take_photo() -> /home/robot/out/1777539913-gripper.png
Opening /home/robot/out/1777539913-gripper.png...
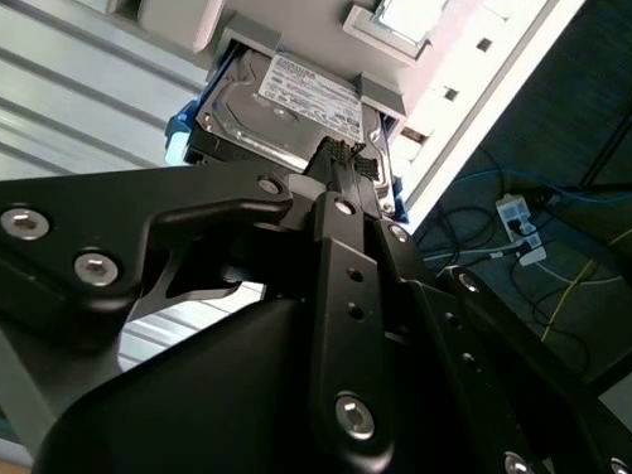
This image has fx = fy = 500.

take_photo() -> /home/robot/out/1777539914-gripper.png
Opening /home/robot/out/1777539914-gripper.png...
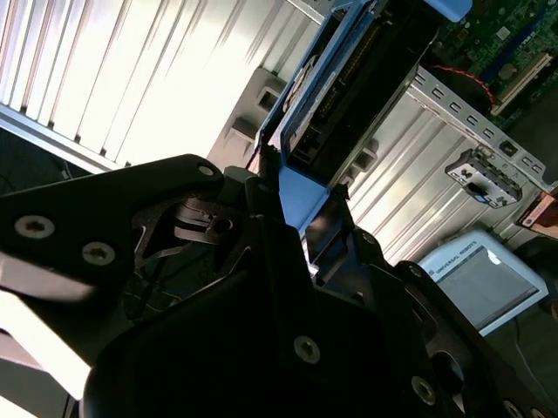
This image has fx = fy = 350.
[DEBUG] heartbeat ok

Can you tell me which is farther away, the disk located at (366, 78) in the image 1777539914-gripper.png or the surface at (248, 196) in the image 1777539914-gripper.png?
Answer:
The disk located at (366, 78) in the image 1777539914-gripper.png
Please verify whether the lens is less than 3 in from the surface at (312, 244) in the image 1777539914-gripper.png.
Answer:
No
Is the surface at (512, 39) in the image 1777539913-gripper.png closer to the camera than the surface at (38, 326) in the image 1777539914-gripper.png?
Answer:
No
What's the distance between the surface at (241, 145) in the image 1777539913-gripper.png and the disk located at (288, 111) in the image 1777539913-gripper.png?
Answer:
2 in
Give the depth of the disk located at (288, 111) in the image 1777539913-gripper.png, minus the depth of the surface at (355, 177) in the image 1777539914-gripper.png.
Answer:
-10 in
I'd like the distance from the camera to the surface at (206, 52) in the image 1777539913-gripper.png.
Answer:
13 in
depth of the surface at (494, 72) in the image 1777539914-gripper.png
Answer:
17 in
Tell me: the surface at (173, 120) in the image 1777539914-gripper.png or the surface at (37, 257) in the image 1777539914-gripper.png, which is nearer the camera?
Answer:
The surface at (37, 257) in the image 1777539914-gripper.png
